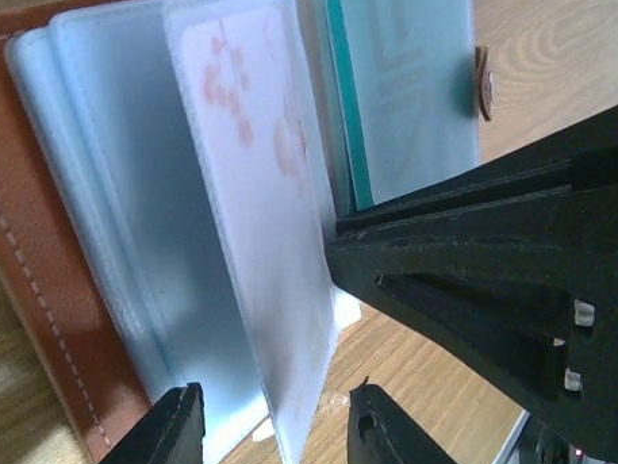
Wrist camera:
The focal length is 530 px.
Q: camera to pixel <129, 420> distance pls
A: That's 4.2 in.
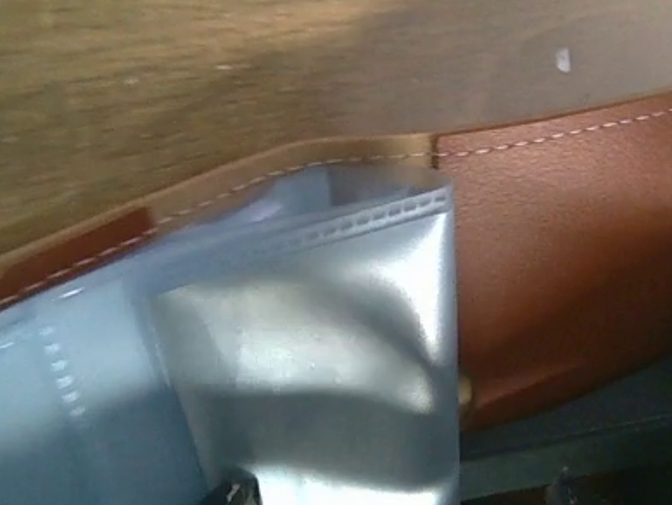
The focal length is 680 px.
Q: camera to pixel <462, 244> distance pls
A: That's 4.1 in.
